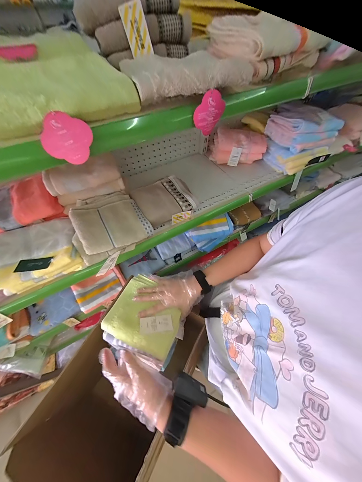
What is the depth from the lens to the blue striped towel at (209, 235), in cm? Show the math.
Edge pixels: (189, 239), (231, 219)
Actual size across the line of sight ≈ 22.7 cm
Apparent size = √((231 − 189)² + (239 − 219)²) = 47 px
Focal length ≈ 160 px
Depth = focal length × actual size / apparent size = 160 × 22.7 / 47 = 77.3 cm
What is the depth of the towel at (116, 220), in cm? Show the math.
Edge pixels: (77, 234), (140, 210)
Actual size across the line of sight ≈ 20.1 cm
Apparent size = √((140 − 77)² + (234 − 210)²) = 67 px
Depth = focal length × actual size / apparent size = 160 × 20.1 / 67 = 48.0 cm
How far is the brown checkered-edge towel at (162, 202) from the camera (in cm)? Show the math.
Edge pixels: (141, 211), (188, 188)
Actual size across the line of sight ≈ 17.7 cm
Apparent size = √((188 − 141)² + (211 − 188)²) = 52 px
Depth = focal length × actual size / apparent size = 160 × 17.7 / 52 = 54.5 cm
